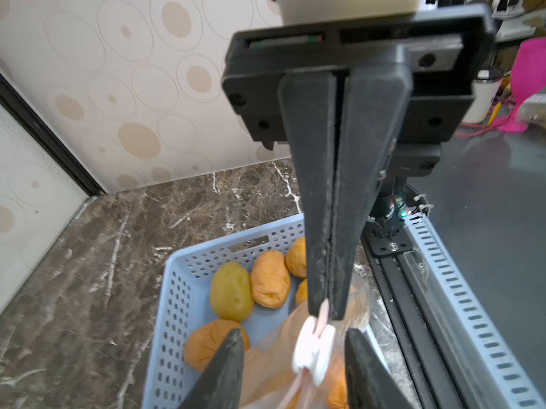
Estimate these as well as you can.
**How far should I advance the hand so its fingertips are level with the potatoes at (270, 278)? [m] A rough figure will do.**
0.21 metres.

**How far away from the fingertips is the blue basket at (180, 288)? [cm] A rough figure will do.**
34 centimetres.

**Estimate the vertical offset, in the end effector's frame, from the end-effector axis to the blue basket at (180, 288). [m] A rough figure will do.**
Down 0.19 metres.

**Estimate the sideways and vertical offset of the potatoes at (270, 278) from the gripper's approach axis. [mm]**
Left 36 millimetres, down 164 millimetres.

